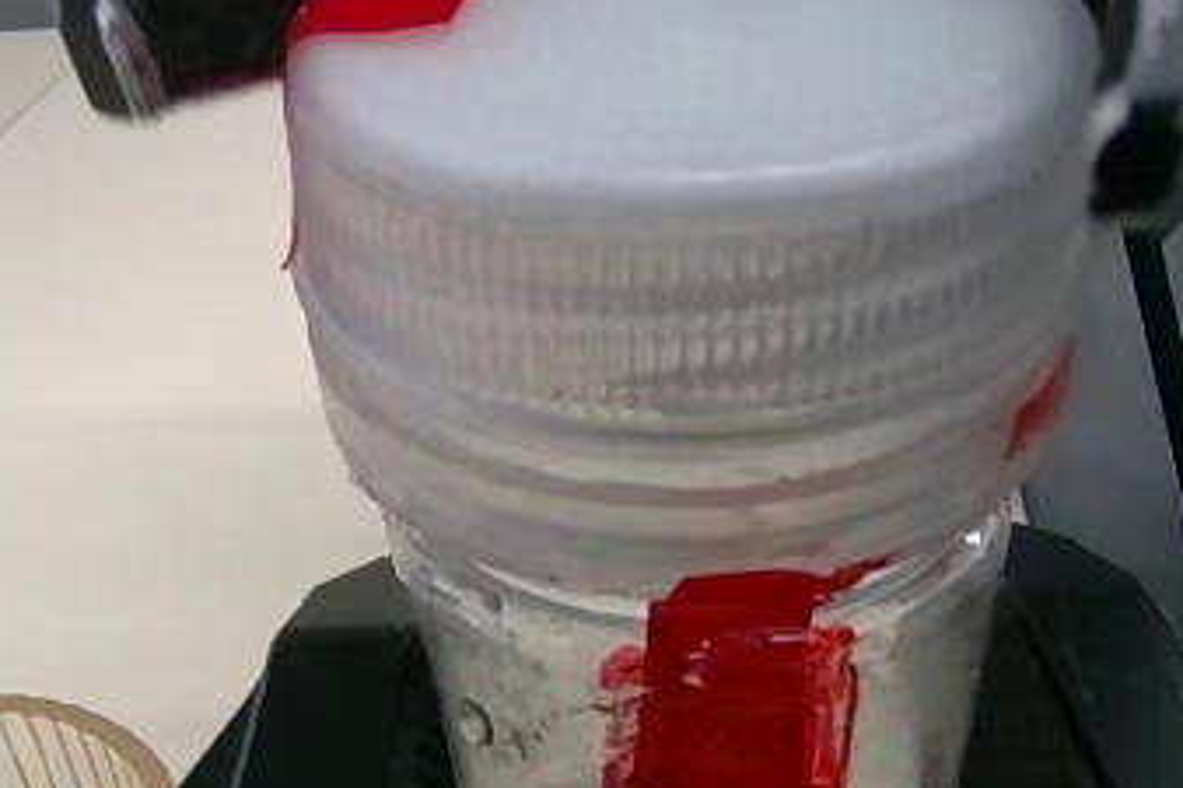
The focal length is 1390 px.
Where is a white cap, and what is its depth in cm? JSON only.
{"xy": [694, 194], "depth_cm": 5.0}
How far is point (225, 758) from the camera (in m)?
0.068
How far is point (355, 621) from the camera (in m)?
0.075
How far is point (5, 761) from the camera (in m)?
0.193
